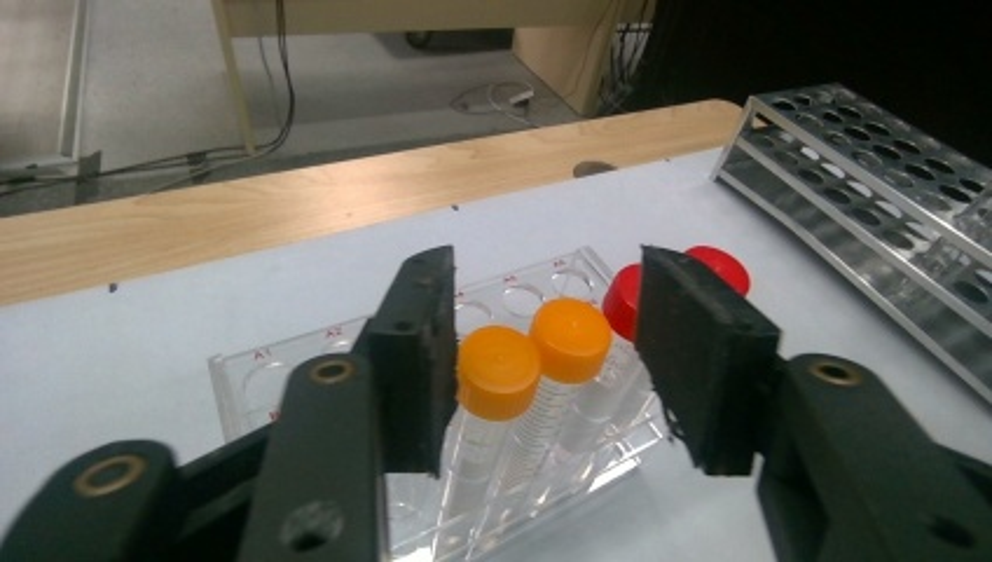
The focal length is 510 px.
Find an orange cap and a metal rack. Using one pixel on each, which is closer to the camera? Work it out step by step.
Orange cap: at (497, 352), depth ≈ 12.1 cm
Metal rack: at (883, 216), depth ≈ 33.2 cm
Compare the depths: 12.1 < 33.2
Closer to the camera: orange cap
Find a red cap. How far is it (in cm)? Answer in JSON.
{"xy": [625, 286], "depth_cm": 13.4}
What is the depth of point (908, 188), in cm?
30.3
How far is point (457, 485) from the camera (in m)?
0.154
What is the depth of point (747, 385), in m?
0.074
